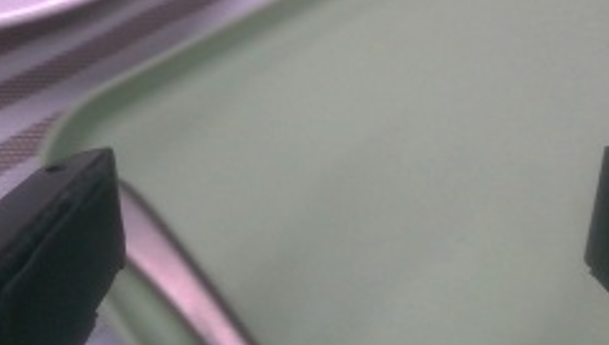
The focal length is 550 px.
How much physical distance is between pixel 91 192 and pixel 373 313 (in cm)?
10.5

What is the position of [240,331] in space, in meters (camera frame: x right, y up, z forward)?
(-0.018, -0.044, 0.155)

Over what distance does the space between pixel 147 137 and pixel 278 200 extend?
48 millimetres

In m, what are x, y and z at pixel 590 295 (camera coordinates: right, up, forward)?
(0.089, -0.038, 0.174)

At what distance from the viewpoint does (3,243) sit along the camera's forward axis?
63mm

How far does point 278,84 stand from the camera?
19.7 centimetres

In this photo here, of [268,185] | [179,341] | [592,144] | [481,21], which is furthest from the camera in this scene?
[481,21]

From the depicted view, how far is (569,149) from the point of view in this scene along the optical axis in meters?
0.200

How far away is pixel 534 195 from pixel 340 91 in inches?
3.00

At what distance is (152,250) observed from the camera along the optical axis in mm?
163

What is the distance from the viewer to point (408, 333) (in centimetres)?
16.1

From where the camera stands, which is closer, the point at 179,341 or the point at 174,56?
the point at 179,341

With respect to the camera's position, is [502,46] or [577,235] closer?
[577,235]

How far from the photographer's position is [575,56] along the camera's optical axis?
223 mm

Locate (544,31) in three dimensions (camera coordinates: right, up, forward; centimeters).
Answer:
(10.2, 6.0, 22.8)

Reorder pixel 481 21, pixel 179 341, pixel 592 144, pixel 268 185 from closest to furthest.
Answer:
pixel 179 341 → pixel 268 185 → pixel 592 144 → pixel 481 21

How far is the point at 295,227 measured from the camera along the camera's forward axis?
0.565 ft

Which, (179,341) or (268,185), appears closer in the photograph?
(179,341)

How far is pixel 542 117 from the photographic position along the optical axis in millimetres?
205

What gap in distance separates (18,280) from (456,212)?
14.5cm

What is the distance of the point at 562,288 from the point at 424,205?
0.162ft

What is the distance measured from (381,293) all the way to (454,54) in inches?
4.05

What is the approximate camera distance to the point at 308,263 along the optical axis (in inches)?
6.60
